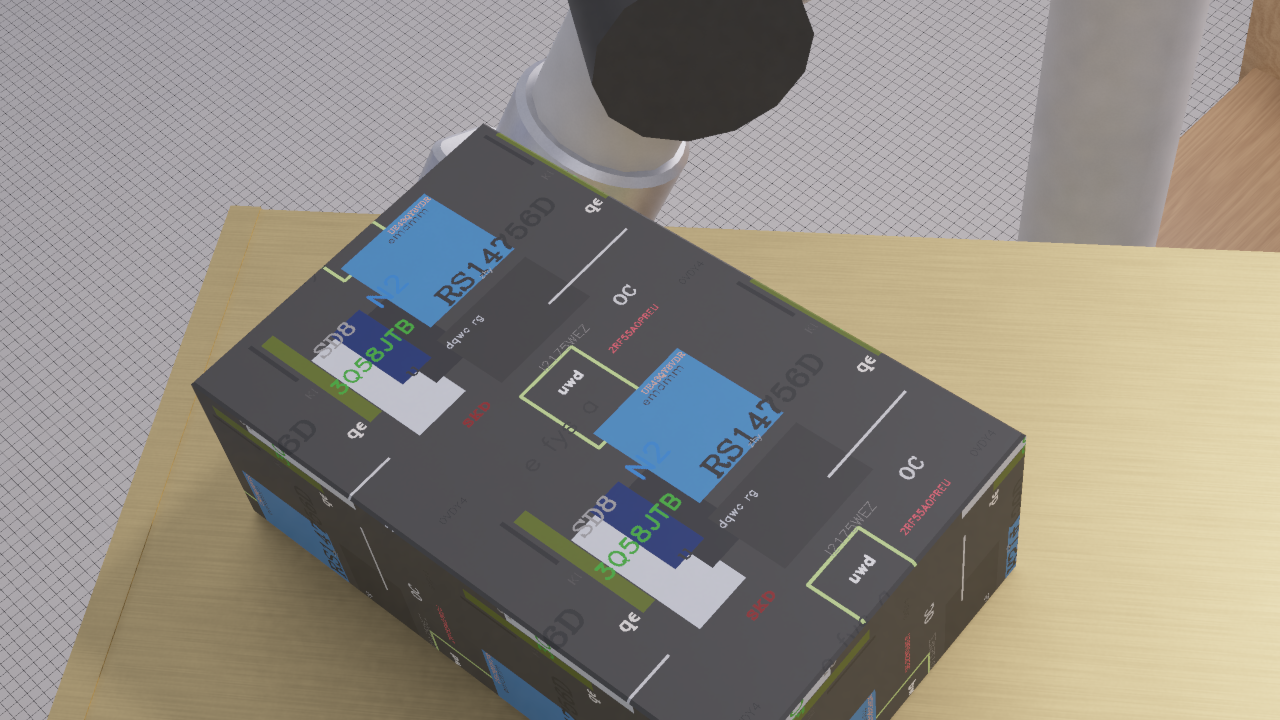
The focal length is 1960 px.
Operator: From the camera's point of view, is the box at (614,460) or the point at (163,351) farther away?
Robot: point at (163,351)
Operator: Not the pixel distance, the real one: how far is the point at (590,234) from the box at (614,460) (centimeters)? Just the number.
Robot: 6.5
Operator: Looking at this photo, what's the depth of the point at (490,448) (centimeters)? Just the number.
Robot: 42.6
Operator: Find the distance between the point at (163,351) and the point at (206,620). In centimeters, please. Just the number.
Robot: 198.2
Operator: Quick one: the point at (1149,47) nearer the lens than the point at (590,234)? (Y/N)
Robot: N
